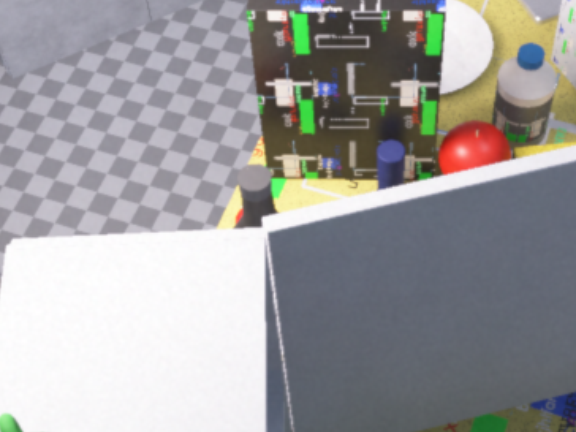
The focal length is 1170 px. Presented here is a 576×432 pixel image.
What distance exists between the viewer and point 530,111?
1.344 meters

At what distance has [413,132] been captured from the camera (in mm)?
1310

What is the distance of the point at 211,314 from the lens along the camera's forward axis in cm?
80.6

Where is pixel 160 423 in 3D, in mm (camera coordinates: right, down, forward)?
(-83, 135, 764)

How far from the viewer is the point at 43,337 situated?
0.804 meters

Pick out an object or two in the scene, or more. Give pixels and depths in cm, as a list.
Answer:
- cylinder [390,165]: 130.5 cm
- bottle [524,97]: 132.6 cm

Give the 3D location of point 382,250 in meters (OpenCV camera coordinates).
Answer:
(0.072, 0.027, 0.899)

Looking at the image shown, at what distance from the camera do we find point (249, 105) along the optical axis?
266.1 cm

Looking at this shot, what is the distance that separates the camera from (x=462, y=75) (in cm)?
145.9

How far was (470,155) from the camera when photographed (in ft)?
4.327

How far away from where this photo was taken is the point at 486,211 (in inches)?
34.94
